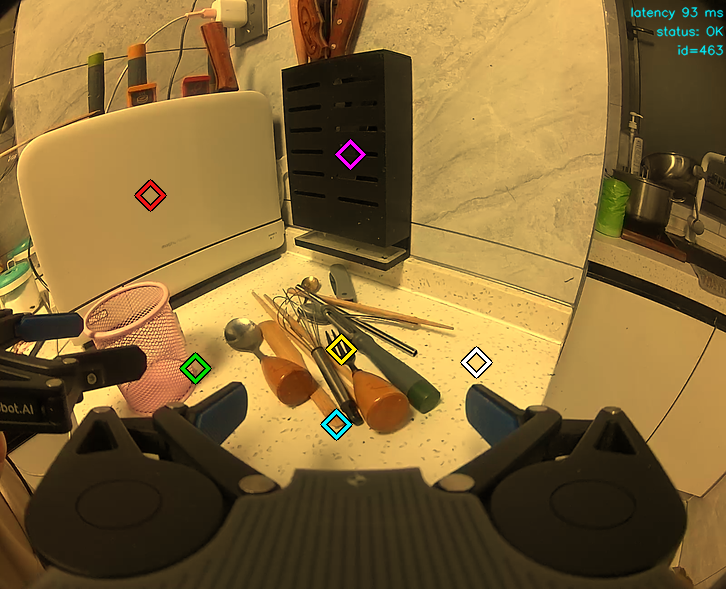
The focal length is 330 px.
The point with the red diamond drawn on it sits 36.1 centimeters from the camera.
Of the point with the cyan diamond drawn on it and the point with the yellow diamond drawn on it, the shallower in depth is the point with the cyan diamond drawn on it.
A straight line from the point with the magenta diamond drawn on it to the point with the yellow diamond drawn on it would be 21.4 centimeters long.
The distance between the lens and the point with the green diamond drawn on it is 33.2 centimeters.
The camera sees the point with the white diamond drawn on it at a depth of 31.6 centimeters.
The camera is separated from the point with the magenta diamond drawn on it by 35.6 centimeters.
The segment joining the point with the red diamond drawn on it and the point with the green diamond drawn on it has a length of 23.1 centimeters.
